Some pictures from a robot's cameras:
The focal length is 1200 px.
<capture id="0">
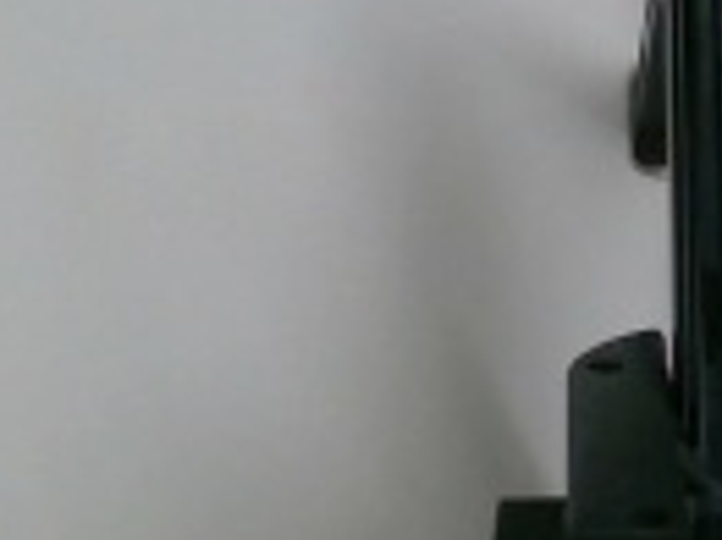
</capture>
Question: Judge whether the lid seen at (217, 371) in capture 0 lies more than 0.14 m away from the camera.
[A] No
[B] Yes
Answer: [B] Yes

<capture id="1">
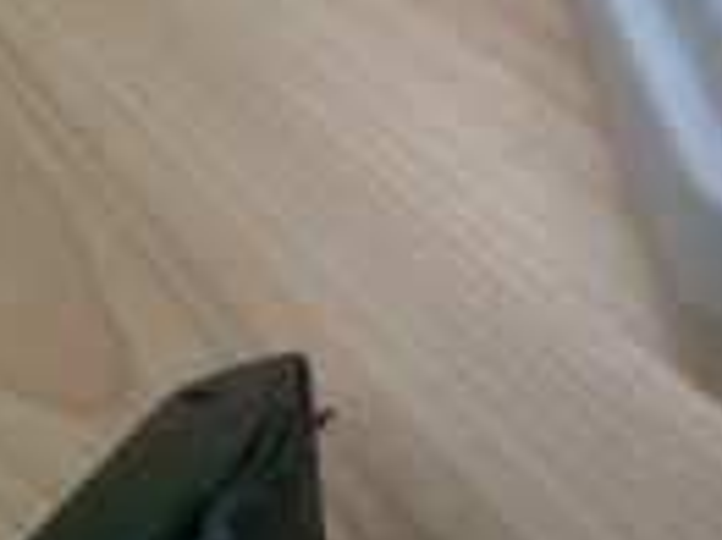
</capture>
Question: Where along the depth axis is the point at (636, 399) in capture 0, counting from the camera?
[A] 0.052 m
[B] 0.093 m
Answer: [B] 0.093 m

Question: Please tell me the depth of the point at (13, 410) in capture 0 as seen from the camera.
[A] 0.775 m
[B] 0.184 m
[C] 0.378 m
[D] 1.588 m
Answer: [B] 0.184 m

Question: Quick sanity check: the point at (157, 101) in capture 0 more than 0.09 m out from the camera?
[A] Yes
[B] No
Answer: [A] Yes

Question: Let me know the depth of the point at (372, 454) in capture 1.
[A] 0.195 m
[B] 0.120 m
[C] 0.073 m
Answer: [B] 0.120 m

